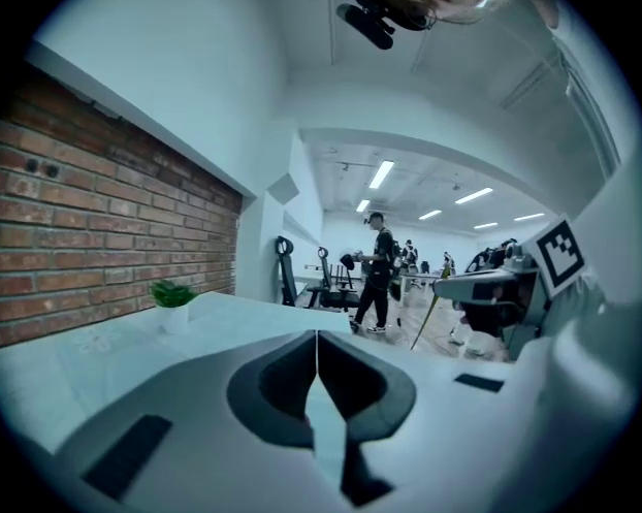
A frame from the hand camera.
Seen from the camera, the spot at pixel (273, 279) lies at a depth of 1.295m.
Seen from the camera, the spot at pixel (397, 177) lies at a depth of 3.129m.
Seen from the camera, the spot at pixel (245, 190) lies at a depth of 0.908m.
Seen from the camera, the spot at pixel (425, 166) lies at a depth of 2.530m.
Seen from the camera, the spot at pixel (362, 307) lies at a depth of 2.046m.
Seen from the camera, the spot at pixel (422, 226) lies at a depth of 4.200m.
